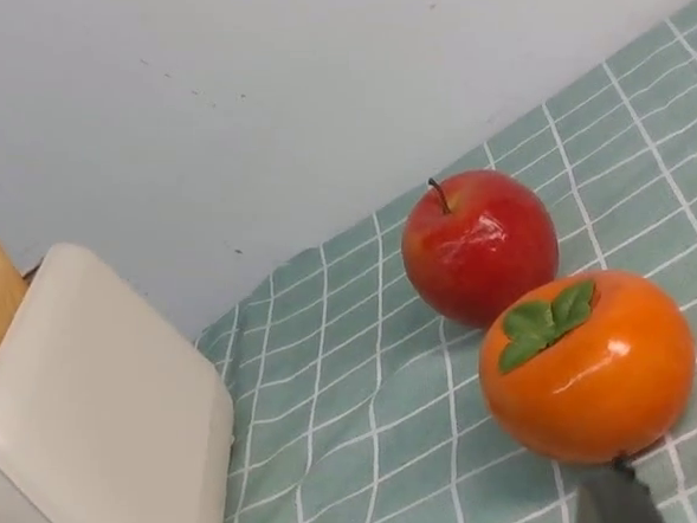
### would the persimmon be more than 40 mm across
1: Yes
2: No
1

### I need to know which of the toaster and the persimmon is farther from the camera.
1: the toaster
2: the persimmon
1

